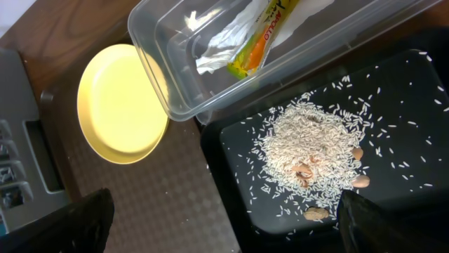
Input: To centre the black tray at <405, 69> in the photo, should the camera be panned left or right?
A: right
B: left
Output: A
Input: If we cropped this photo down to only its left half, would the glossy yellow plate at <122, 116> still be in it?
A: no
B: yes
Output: B
